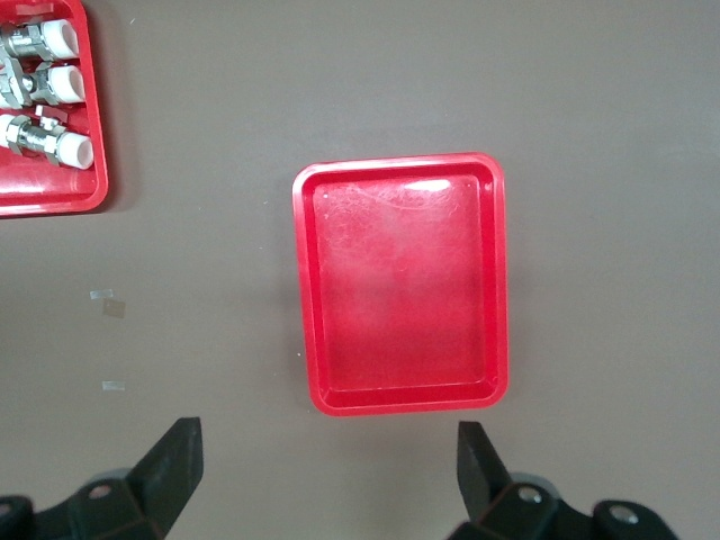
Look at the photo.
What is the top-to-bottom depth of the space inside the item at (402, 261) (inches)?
1

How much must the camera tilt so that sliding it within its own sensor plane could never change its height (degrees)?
8

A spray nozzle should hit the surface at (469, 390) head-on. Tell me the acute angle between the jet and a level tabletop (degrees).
30

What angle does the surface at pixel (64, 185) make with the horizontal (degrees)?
2

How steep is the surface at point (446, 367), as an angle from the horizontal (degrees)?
1

